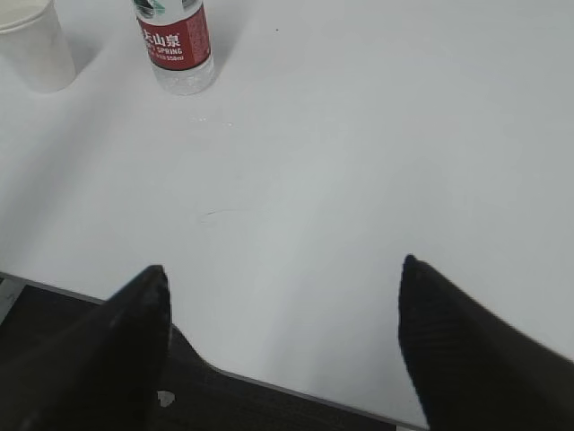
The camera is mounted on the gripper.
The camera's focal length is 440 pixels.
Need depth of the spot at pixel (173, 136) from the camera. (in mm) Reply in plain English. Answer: The distance between the lens and the spot at pixel (173, 136) is 426 millimeters.
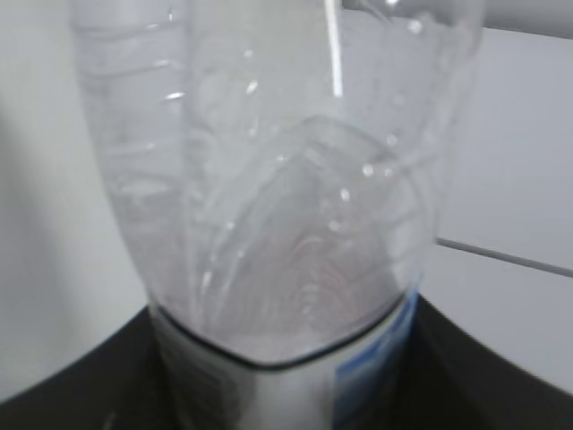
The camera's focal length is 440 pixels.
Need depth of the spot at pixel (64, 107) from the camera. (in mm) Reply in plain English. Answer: The distance between the lens and the spot at pixel (64, 107) is 235 millimeters.
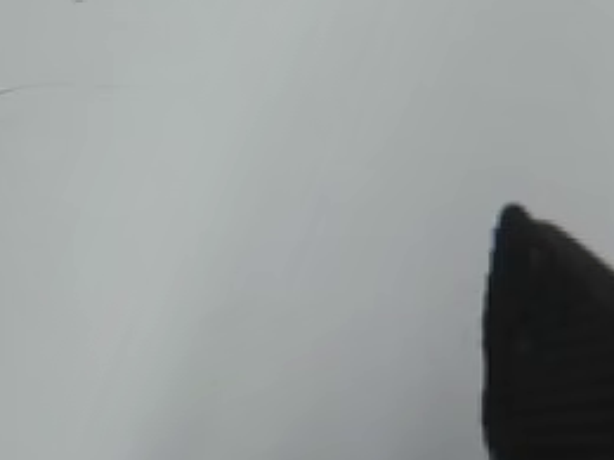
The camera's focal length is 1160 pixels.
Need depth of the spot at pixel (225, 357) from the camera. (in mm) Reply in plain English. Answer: The distance between the lens and the spot at pixel (225, 357) is 339 millimeters.
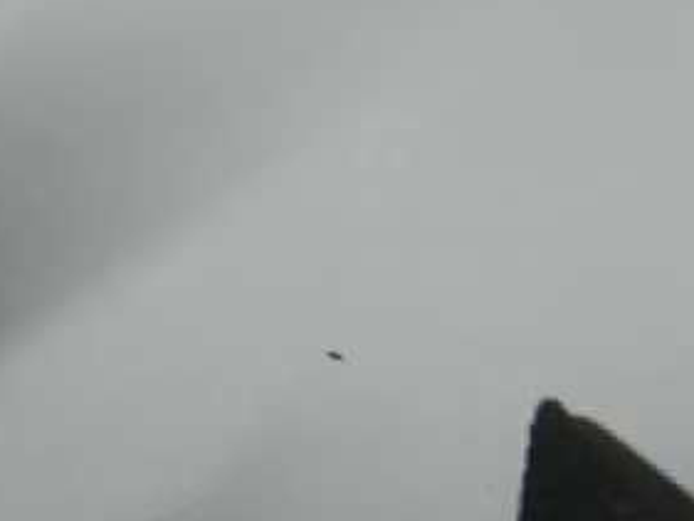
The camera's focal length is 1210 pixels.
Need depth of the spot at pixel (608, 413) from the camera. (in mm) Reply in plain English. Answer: The distance between the lens and the spot at pixel (608, 413) is 199 millimeters.
